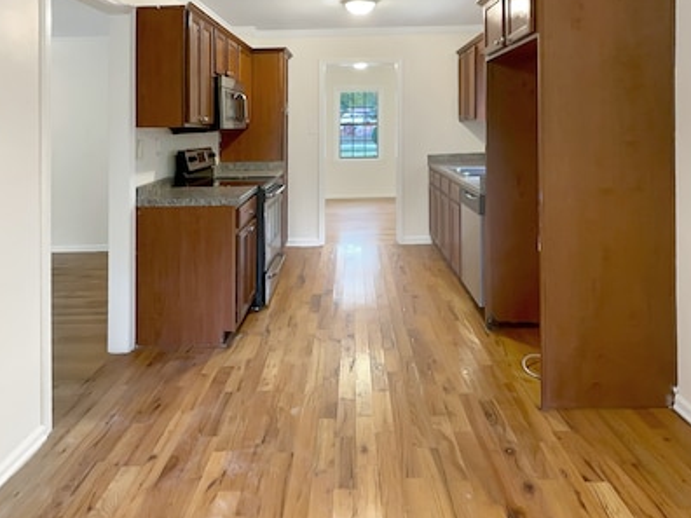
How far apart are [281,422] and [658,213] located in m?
1.99

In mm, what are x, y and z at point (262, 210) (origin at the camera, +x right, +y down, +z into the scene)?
(-611, -368, 4406)

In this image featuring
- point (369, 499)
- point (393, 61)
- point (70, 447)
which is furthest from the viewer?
point (393, 61)

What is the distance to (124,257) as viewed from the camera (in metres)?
3.59

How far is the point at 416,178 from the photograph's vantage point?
683 centimetres

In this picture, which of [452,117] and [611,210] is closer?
[611,210]

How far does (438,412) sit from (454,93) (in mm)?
4619

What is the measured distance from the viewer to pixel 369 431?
8.77 feet

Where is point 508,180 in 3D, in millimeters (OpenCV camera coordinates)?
(1064, -517, 3874)

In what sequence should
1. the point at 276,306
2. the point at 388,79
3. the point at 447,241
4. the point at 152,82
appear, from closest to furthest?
1. the point at 152,82
2. the point at 276,306
3. the point at 447,241
4. the point at 388,79

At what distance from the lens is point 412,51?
6585mm

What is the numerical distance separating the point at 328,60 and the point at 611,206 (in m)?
4.62

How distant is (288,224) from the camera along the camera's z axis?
6919 millimetres

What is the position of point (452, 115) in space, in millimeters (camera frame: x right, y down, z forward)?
(1209, -1619, 6651)

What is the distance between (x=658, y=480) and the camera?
228 centimetres

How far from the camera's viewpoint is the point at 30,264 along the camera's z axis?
8.14ft

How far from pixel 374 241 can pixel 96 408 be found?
187 inches

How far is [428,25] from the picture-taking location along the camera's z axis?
6.30 metres

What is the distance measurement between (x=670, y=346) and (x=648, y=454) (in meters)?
0.61

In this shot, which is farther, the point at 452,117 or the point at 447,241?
the point at 452,117

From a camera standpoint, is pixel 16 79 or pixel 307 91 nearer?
pixel 16 79

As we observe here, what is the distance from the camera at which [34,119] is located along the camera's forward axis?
2439 mm

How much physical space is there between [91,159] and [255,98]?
222 cm
